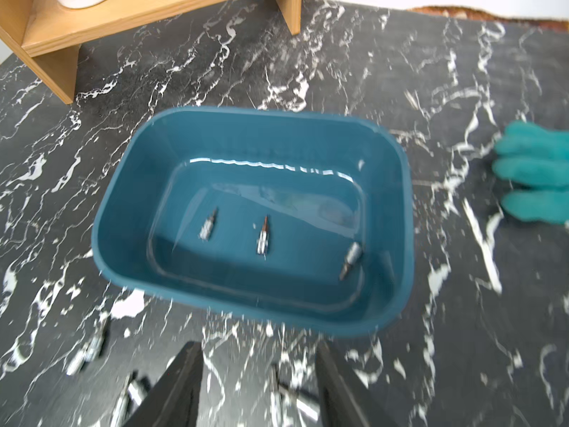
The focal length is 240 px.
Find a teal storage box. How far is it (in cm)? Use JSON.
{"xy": [315, 171], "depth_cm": 26.0}
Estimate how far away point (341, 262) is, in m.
0.224
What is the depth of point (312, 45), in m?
0.346
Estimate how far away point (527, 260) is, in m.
0.209
